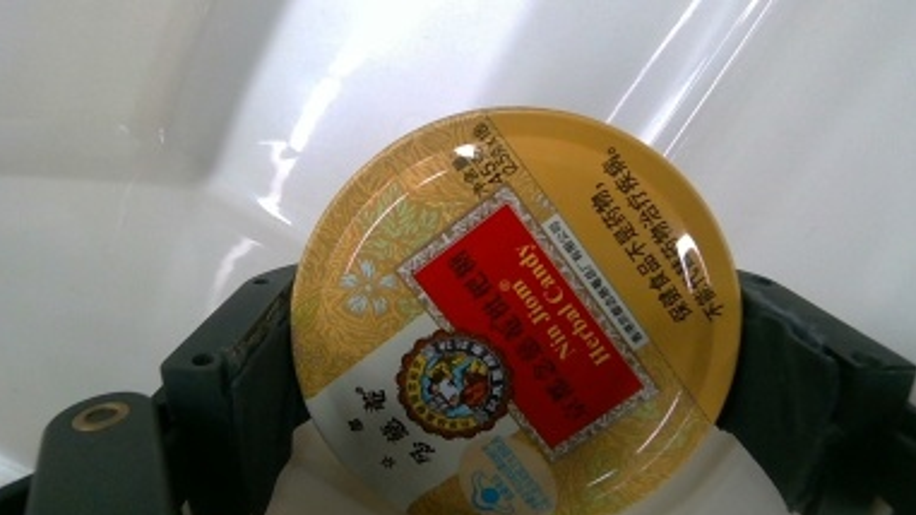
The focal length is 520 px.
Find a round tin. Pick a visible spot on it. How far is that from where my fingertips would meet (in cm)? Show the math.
Where the fingertips would meet: pixel (494, 323), depth ≈ 11.4 cm
Round tin: pixel (518, 292), depth ≈ 6.8 cm
Forward = object depth − fingertip depth = 6.8 − 11.4 = -4.6 cm
Right of the fingertips ≈ -0.1 cm
Down from the fingertips ≈ -0.7 cm
Total distance = √(forward² + right² + down²) = √((-4.6)² + (-0.1)² + (-0.7)²) = 4.7 cm
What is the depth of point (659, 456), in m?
0.073
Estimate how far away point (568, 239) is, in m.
0.066
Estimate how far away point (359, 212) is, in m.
0.068
